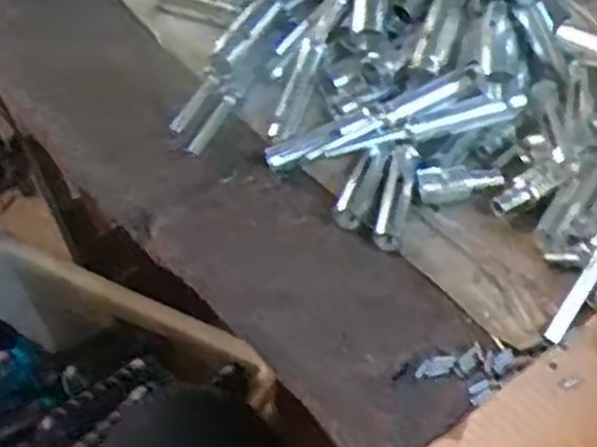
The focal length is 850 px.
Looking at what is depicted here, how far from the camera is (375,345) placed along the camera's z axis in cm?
45.7

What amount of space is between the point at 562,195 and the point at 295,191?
6.46 inches

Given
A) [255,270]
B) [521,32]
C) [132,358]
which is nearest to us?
[255,270]

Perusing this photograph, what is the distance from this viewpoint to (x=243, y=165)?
1.825ft

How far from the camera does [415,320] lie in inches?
18.40

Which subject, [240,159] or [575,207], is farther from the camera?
[240,159]

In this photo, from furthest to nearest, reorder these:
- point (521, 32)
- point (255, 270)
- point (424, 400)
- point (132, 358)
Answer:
point (132, 358) → point (521, 32) → point (255, 270) → point (424, 400)

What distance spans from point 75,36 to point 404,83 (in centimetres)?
26.6

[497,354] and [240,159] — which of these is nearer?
[497,354]

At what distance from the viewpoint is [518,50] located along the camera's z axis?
21.81 inches

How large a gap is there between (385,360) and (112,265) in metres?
0.64

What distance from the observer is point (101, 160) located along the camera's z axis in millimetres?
566

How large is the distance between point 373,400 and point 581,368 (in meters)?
0.11

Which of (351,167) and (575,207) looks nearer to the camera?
(575,207)

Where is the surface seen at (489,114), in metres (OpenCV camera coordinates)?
(0.122, -0.070, 0.536)

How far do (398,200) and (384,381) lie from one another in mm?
124

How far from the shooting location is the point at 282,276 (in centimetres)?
49.6

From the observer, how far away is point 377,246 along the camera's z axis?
498 mm

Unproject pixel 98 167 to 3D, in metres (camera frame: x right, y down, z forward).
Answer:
(-0.131, -0.037, 0.564)

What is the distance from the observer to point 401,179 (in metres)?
0.53

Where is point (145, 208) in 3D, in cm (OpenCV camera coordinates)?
(-9.6, -0.9, 53.9)

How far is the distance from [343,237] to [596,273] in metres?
0.15

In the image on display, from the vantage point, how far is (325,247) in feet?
1.68
